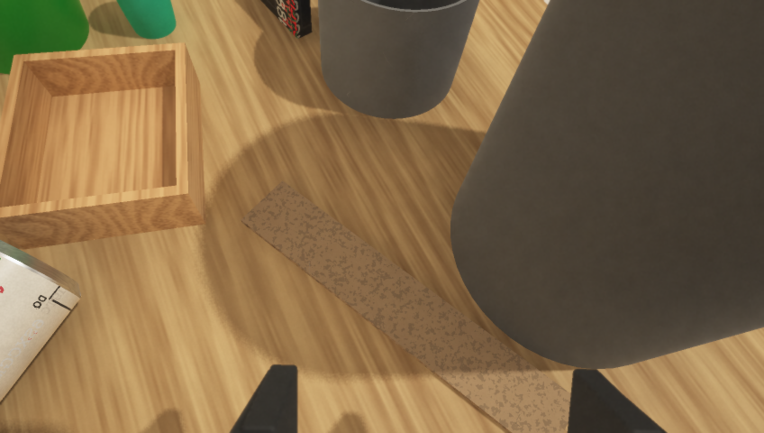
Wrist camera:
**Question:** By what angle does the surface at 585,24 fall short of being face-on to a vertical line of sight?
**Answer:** 90°

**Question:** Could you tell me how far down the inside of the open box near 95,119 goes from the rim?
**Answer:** 1 in

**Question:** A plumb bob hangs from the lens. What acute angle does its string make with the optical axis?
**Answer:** 28°

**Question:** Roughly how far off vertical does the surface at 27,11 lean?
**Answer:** 6°

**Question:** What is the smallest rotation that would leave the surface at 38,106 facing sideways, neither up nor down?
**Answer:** 0°

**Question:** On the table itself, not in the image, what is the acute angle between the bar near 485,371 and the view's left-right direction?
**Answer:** 37°

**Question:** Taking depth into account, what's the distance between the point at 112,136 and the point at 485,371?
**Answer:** 9 in

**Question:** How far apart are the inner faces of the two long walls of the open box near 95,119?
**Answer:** 3 in

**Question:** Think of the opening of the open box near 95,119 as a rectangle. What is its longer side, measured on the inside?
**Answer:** 3 in

